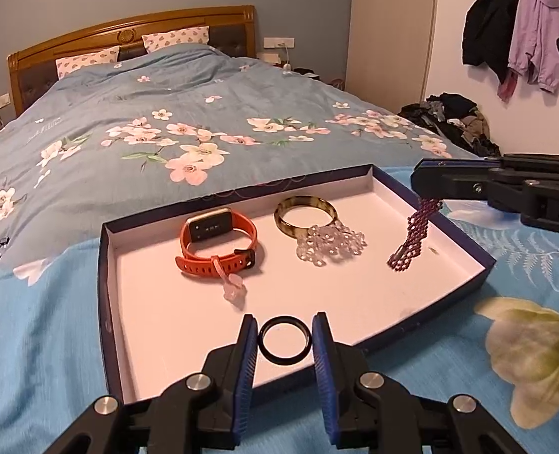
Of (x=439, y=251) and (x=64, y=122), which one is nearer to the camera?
(x=439, y=251)

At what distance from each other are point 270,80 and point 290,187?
1.176m

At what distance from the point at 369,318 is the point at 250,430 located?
0.117 meters

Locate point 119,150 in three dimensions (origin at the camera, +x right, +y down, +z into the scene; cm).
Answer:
(-30.7, -15.1, 52.6)

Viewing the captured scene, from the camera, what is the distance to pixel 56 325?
0.616 feet

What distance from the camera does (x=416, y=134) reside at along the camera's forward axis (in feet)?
2.700

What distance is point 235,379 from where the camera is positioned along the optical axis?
0.260 feet

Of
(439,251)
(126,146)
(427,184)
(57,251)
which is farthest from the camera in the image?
(126,146)

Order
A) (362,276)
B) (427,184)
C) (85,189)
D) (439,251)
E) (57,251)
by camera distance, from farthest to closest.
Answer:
(85,189) > (57,251) > (439,251) > (362,276) > (427,184)

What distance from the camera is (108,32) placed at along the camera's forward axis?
59.70 inches

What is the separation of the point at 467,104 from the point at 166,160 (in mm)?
1653

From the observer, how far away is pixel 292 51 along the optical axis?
2223 mm

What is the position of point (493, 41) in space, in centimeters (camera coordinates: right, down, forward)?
(106.3, -95.8, 105.5)

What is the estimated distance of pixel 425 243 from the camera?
284 millimetres

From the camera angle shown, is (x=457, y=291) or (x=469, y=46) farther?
(x=469, y=46)

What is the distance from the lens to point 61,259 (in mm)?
242

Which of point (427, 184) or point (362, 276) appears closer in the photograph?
point (427, 184)

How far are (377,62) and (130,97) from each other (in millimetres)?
1892

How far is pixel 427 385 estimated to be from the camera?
0.167m

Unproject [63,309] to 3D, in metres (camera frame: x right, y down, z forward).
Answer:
(-0.178, 0.065, 0.201)

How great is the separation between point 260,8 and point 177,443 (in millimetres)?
2516

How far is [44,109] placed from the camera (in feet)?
3.605

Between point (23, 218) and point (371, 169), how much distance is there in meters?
0.569
